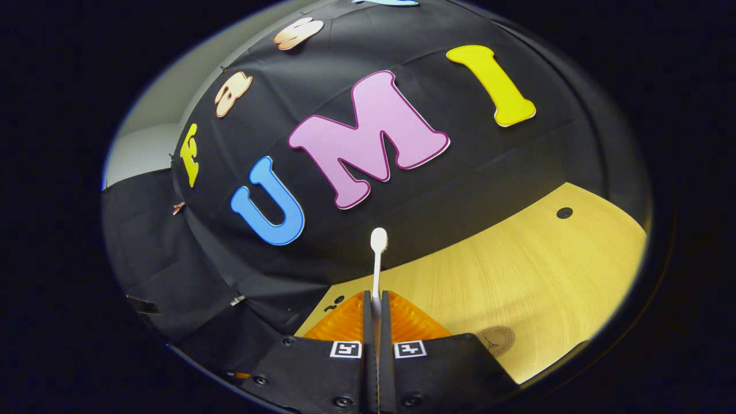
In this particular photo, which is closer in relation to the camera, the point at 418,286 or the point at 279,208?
the point at 418,286

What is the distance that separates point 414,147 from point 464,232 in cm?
34.5

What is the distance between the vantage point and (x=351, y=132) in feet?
1.422

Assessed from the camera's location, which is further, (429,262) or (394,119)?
(429,262)

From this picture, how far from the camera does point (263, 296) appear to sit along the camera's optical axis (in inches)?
32.09

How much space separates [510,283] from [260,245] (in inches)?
34.67

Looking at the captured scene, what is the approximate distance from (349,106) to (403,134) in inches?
6.35

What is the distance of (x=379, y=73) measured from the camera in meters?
0.341

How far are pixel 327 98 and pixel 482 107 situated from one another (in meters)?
0.412

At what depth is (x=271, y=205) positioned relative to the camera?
58.1 cm

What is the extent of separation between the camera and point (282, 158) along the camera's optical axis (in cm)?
49.3

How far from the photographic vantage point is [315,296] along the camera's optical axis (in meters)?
0.826

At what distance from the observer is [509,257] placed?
35.1 centimetres

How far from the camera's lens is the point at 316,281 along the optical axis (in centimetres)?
78.5

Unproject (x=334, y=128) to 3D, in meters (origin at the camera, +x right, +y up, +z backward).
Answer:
(-0.091, 0.248, -0.432)

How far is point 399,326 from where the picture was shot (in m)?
0.086

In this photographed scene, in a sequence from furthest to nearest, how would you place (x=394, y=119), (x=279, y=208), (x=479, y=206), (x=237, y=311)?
(x=237, y=311) > (x=279, y=208) > (x=479, y=206) > (x=394, y=119)

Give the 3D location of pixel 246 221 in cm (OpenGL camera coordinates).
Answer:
(-50.1, -4.4, -63.7)

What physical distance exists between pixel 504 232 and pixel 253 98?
0.922m

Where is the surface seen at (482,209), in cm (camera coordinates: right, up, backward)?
(34.6, 0.9, -49.1)

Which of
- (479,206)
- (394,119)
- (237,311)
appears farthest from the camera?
(237,311)

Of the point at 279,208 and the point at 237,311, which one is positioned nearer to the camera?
the point at 279,208

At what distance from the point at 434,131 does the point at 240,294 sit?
127.3cm
